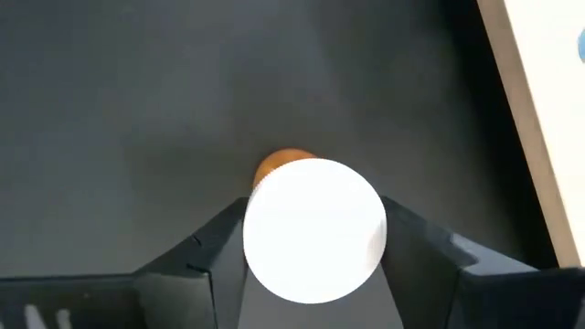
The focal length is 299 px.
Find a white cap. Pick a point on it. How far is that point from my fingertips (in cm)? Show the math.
Where the fingertips would meet: at (320, 214), depth ≈ 10.9 cm
White cap: at (315, 227), depth ≈ 8.8 cm
Forward = object depth - fingertip depth = 8.8 - 10.9 = -2.1 cm
Right of the fingertips ≈ -0.4 cm
Down from the fingertips ≈ 0.1 cm
Straight-line distance = √(forward² + right² + down²) = √((-2.1)² + (-0.4)² + 0.1²) = 2.1 cm
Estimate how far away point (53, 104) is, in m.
0.135
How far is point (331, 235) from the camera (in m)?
0.089
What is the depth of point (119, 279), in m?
0.037
